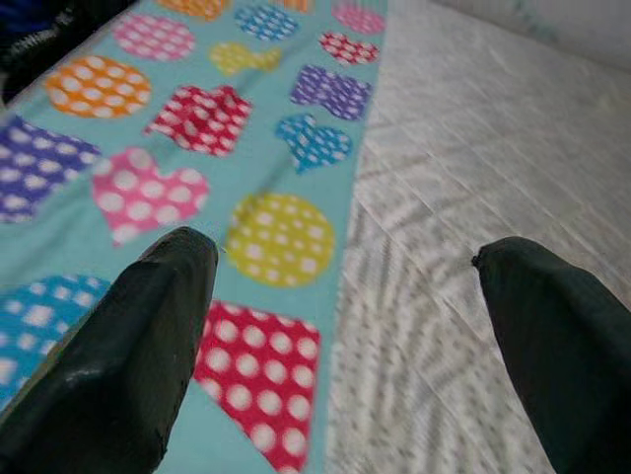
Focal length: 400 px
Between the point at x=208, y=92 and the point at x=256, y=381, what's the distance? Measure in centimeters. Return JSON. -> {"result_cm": 30.4}
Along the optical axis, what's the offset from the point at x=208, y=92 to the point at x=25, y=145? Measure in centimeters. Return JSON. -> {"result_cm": -10.1}
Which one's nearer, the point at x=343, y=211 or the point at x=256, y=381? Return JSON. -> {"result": "point at x=256, y=381"}
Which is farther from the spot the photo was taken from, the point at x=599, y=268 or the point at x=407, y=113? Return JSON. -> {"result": "point at x=407, y=113"}
